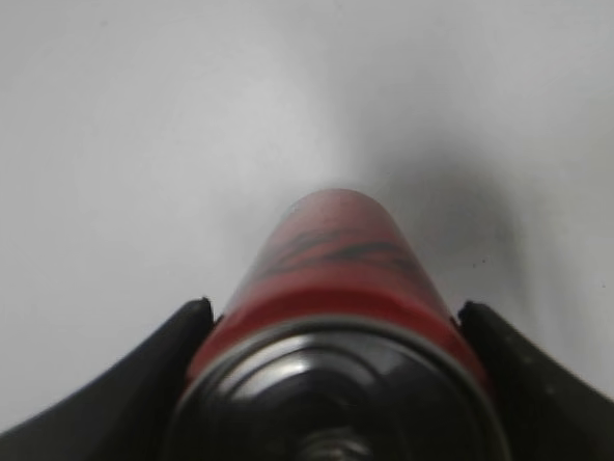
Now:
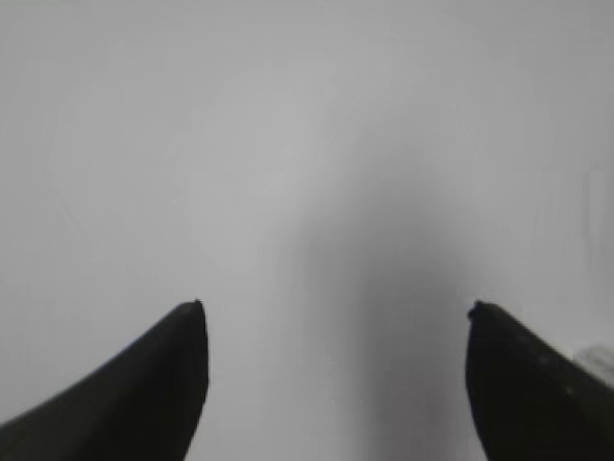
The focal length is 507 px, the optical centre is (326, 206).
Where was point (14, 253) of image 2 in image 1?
out of view
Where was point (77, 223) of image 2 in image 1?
out of view
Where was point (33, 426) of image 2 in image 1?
on the gripper
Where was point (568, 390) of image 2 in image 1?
on the gripper
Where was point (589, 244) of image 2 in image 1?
hidden
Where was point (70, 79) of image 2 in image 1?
out of view
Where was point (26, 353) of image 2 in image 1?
out of view
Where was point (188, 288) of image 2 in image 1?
out of view
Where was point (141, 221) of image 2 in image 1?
out of view
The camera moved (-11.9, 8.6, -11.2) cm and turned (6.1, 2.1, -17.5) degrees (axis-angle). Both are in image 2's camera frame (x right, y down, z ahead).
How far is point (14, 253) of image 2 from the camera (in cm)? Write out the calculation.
In image 1: out of view, so can't triangulate
Estimated depth ≈ 35.8 cm
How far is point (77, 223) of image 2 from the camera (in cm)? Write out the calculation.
In image 1: out of view, so can't triangulate
Estimated depth ≈ 35.6 cm
